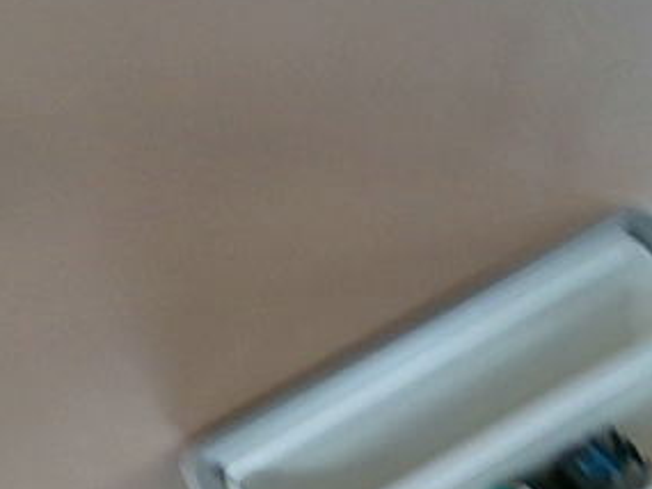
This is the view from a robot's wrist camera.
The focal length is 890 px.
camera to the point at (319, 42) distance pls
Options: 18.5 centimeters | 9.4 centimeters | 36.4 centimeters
36.4 centimeters
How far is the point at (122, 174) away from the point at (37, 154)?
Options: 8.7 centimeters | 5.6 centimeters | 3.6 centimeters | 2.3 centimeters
3.6 centimeters
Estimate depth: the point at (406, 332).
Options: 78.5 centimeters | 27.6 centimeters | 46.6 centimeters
46.6 centimeters
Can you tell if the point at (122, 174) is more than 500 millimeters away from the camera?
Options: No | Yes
No
